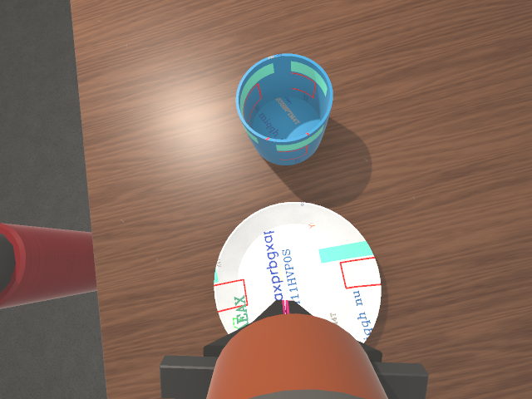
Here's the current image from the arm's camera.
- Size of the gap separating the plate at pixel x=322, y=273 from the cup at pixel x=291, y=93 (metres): 0.040
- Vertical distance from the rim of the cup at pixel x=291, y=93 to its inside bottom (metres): 0.060
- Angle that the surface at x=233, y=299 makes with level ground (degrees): 28
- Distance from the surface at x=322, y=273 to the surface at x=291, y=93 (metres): 0.183
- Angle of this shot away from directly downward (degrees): 13
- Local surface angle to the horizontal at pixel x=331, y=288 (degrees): 0
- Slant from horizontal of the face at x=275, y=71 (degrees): 89
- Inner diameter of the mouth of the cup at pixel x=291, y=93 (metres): 0.076
